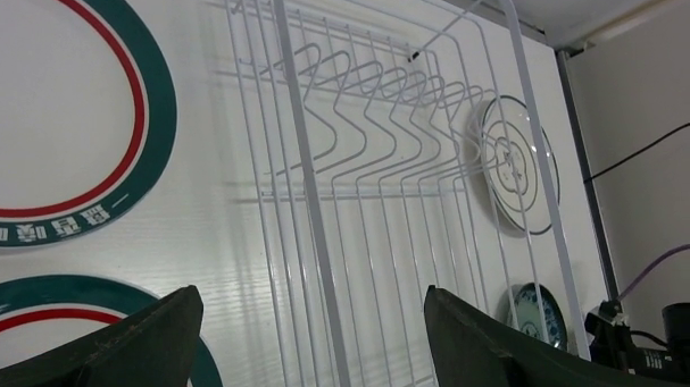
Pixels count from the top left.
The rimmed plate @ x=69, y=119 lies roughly 9.1 inches from the fingertips.
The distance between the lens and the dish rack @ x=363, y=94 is 18.3 inches.
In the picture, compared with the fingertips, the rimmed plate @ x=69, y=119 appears higher.
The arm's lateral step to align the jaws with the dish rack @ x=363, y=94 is 1.7 inches to the right.
